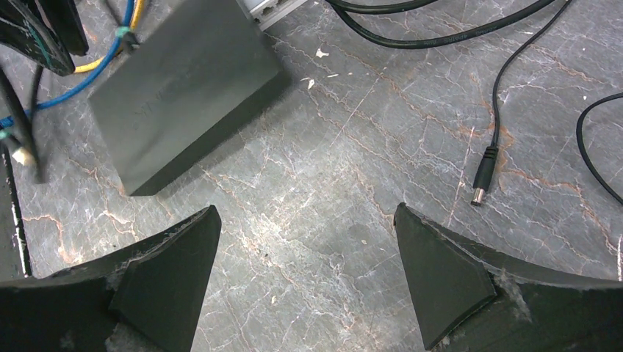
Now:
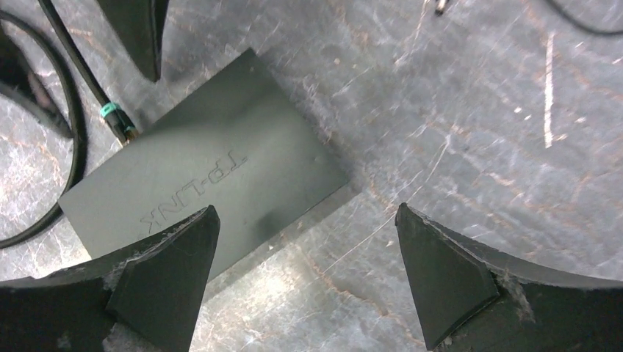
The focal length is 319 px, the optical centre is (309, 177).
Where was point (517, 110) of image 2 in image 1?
hidden
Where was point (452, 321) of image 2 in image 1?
on the gripper
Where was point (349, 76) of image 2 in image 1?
[375, 259]
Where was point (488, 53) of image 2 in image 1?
[535, 252]
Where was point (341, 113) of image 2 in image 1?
[366, 298]
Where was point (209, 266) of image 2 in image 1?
on the gripper
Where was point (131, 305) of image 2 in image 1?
on the gripper
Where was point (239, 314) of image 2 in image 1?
out of view
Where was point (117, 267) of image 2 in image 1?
on the gripper
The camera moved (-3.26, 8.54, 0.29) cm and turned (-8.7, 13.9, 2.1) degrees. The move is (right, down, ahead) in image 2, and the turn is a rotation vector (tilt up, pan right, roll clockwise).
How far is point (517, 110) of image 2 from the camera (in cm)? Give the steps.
In image 1: hidden, so can't triangulate
Depth ≈ 19.1 cm
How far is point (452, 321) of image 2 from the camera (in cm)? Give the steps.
In image 1: it moves with the camera, so can't triangulate
Depth ≈ 9.2 cm
